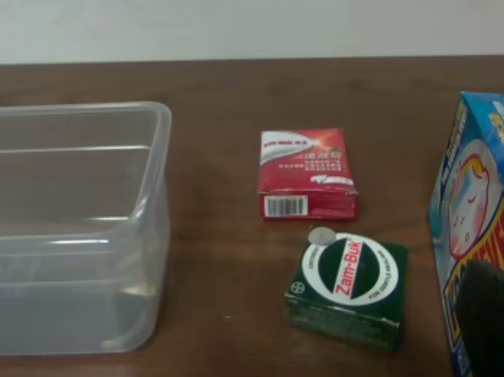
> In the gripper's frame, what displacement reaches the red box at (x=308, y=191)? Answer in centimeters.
5.7 centimeters to the right, 10.9 centimeters down and 20.9 centimeters forward.
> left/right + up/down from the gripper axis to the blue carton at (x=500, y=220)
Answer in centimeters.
12.9 centimeters to the right and 6.1 centimeters down.
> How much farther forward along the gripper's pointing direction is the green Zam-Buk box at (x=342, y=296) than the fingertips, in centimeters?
12.4 centimeters.
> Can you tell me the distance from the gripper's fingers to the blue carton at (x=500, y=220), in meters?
0.180 meters.
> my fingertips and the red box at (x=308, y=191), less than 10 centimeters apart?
No.
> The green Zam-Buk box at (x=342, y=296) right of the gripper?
Yes.
